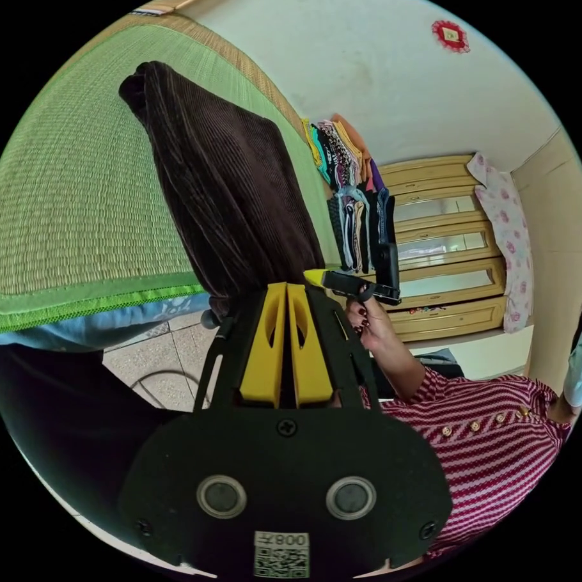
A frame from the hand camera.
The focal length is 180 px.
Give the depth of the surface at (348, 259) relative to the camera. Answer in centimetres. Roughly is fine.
88cm
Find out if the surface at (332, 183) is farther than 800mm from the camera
yes
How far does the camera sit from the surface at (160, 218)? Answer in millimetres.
165mm
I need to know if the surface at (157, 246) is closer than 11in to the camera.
yes
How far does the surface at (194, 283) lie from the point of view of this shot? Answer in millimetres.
209mm
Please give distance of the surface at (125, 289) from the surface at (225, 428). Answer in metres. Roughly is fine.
0.17m
